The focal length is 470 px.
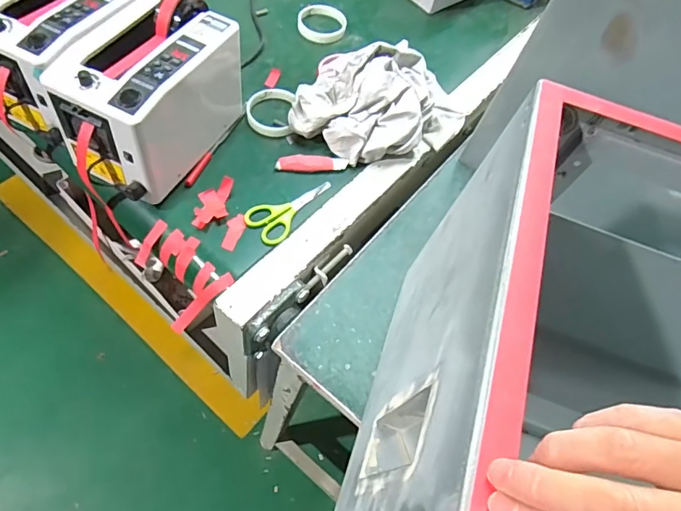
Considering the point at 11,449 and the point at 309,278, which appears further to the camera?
the point at 11,449

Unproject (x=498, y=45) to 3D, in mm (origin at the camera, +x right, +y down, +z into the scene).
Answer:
(279, -375, 866)

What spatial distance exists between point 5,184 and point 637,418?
171.4cm

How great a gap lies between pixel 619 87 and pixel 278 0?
589 millimetres

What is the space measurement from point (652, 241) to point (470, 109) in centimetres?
31.8

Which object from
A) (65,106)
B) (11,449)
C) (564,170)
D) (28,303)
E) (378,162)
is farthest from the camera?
(28,303)

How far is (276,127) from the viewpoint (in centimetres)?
69.7

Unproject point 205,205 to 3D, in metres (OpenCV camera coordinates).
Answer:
(-0.176, -0.065, 0.604)

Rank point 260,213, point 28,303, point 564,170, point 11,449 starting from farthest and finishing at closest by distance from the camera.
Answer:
point 28,303, point 11,449, point 260,213, point 564,170

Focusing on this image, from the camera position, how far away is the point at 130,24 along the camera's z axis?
1.828 feet

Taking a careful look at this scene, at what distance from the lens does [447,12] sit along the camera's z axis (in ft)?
2.99

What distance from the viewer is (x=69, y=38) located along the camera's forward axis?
51.8cm

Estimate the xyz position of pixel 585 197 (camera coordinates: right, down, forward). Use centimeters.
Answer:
(31.0, -7.4, 62.7)

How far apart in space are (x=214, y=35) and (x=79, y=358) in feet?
3.26

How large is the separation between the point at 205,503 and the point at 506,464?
112.0cm

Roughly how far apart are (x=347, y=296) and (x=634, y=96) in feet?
1.24

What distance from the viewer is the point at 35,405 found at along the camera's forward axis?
3.682ft

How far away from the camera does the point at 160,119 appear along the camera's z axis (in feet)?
2.19

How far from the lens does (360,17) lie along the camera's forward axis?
2.875 feet

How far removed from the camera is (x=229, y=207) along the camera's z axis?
0.61m

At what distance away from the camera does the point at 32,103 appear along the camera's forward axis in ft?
1.87

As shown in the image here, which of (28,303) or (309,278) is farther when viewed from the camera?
(28,303)
